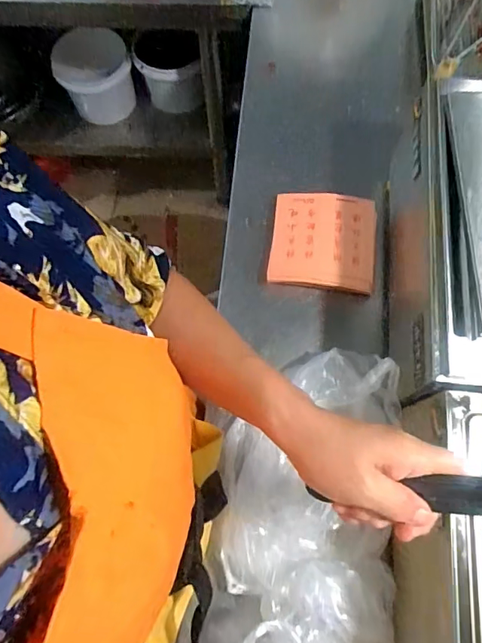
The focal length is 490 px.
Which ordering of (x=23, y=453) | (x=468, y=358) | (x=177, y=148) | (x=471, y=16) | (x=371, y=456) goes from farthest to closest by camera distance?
(x=177, y=148) > (x=471, y=16) > (x=468, y=358) > (x=371, y=456) > (x=23, y=453)

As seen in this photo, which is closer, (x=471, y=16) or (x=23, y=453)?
(x=23, y=453)

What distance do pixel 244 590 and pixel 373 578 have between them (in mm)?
140

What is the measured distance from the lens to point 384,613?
51.3cm

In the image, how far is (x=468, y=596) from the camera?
1.308 feet

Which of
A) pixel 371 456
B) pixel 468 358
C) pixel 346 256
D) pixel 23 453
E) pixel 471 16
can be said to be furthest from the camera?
pixel 471 16

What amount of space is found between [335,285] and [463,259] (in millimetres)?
188

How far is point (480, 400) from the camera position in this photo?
1.414ft

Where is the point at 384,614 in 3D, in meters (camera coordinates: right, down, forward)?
(0.151, 0.307, 0.512)

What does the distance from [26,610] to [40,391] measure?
0.104 m

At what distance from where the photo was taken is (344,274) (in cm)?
63.6

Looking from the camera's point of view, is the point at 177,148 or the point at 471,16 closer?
the point at 471,16

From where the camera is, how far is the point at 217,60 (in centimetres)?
105.0

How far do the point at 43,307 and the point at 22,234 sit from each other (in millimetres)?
43

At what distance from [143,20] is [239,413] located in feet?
3.074

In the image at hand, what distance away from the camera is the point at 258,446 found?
58.2cm

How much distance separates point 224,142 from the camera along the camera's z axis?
1337 millimetres

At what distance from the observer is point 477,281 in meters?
0.446

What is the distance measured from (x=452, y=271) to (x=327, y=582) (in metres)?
0.341

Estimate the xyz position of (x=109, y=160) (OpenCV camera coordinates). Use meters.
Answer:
(-0.386, -0.474, 1.436)

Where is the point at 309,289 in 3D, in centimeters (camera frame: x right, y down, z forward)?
(9.5, -4.4, 66.2)

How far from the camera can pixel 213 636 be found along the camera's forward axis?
0.557 m

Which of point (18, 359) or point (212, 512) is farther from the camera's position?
point (212, 512)
